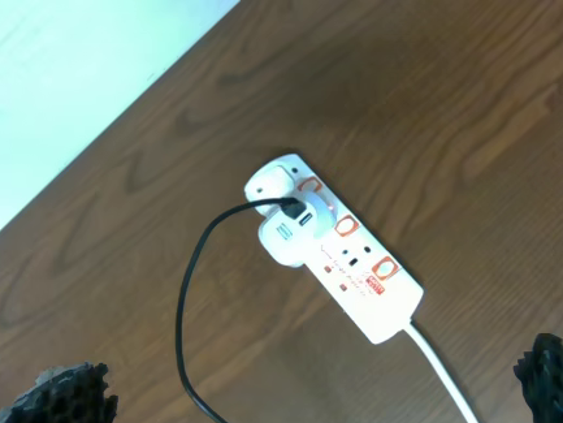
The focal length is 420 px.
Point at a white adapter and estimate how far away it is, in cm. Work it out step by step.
Position in the image: (316, 234)
Opposite edges: (255, 173), (403, 329)
Span in pixels = √((403 − 255)² + (329 − 173)²) = 215 px
Actual span ≈ 20.8 cm
Distance = focal length × actual span ÷ span in pixels = 420 × 20.8 ÷ 215 = 40.6 cm
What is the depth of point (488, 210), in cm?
39.4
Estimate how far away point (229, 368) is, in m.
0.430
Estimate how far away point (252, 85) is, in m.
0.494
